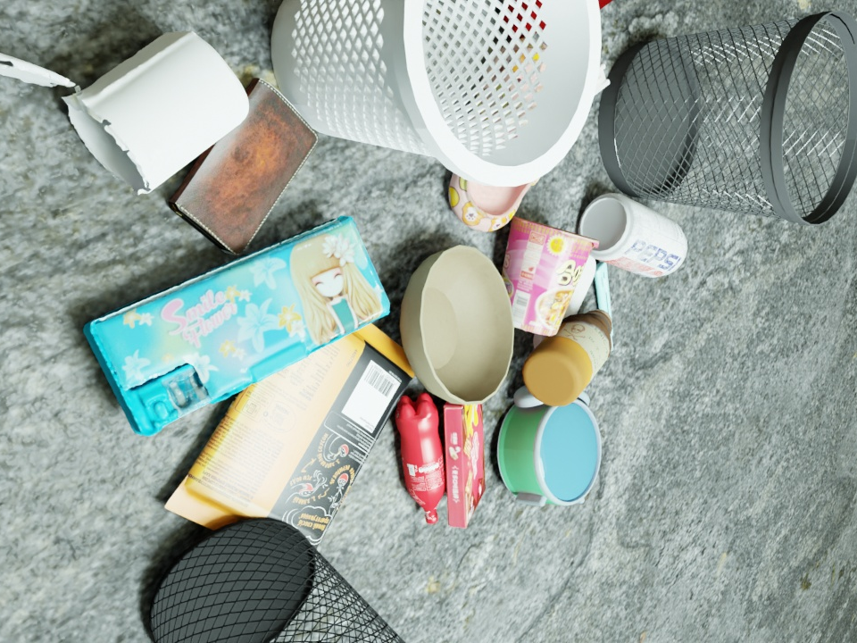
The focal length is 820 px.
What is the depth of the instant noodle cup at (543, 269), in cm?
86.3
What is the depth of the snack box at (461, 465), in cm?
84.8
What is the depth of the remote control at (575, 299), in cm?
95.9
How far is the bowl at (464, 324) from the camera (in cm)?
79.2
